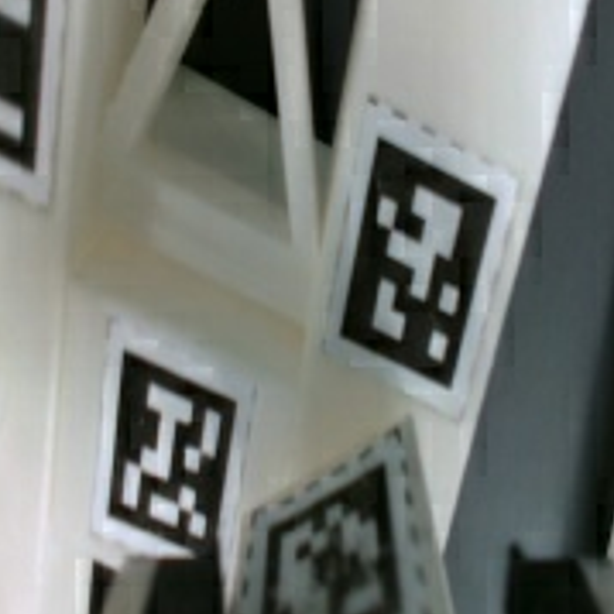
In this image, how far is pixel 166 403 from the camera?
96mm

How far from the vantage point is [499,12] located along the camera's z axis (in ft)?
0.26

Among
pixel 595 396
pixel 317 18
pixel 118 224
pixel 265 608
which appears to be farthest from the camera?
pixel 595 396

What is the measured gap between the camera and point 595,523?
21.4 centimetres

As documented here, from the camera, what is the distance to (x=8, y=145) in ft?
0.29

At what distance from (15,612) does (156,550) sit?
2.9cm

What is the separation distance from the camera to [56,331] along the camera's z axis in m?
0.09

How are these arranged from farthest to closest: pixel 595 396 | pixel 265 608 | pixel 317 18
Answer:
pixel 595 396 → pixel 317 18 → pixel 265 608

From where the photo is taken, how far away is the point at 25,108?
86 mm

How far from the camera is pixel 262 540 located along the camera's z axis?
8.2 centimetres

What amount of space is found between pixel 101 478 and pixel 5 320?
0.073 feet

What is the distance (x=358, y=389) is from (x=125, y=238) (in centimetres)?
4.4

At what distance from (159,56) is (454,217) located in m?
0.05

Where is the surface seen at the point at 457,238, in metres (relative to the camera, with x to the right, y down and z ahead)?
(0.025, -0.006, 0.087)

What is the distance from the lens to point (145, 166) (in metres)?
0.10

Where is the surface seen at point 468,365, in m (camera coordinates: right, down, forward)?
(0.028, 0.006, 0.092)

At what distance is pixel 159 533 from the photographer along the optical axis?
0.10m

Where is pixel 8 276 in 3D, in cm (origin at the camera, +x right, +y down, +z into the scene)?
(-4.9, -0.3, 9.2)

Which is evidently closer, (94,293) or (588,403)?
(94,293)

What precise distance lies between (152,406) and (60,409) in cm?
1.6

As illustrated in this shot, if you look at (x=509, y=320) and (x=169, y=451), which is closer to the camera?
(x=169, y=451)

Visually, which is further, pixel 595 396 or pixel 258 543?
pixel 595 396

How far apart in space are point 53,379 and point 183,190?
29 mm
